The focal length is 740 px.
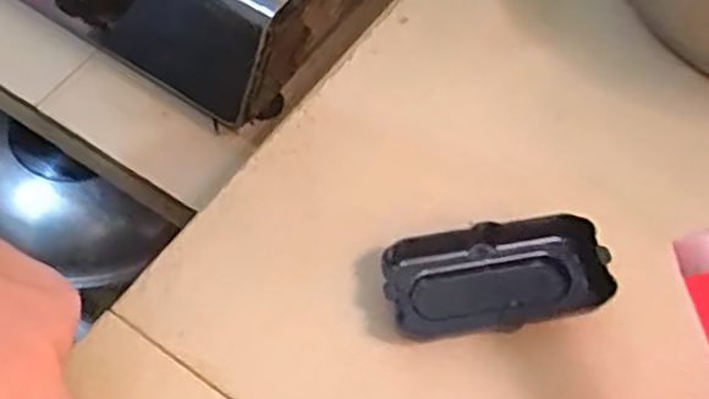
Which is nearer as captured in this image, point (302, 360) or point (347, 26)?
point (302, 360)

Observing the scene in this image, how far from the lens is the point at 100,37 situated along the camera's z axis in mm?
555

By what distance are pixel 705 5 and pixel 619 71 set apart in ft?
0.237

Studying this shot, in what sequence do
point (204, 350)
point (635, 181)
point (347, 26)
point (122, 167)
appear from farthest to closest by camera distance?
1. point (347, 26)
2. point (122, 167)
3. point (635, 181)
4. point (204, 350)

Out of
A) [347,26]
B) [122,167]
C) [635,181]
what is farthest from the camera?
[347,26]

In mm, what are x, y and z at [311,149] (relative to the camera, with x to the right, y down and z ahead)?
(-25, -29, 426)

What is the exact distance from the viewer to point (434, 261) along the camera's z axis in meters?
0.382

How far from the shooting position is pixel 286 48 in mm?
519

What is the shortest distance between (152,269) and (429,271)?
0.145 meters

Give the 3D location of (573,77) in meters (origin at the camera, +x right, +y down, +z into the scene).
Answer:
(0.137, -0.076, 0.462)

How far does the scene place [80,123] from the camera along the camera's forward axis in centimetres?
55.8

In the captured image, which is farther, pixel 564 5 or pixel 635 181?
pixel 564 5

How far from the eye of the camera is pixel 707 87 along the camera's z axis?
45.3 cm

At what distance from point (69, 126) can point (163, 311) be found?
0.246 m

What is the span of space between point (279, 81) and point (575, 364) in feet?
0.955

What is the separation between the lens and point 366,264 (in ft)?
1.289

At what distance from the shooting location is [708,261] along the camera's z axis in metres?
0.256

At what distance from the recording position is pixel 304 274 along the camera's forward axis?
1.284ft

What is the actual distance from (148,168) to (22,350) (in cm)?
27.7

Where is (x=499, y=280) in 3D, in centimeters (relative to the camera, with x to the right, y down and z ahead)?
(7.6, 4.2, 38.7)

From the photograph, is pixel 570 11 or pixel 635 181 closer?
pixel 635 181

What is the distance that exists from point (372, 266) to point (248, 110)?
7.45 inches

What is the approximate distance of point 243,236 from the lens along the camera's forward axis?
400 millimetres
